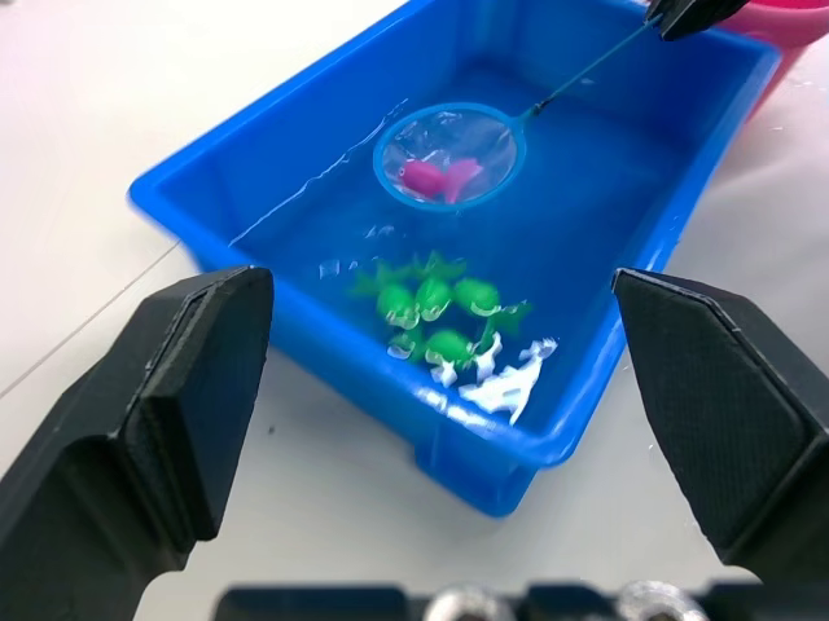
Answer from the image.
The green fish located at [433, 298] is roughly 1.5 cm across.
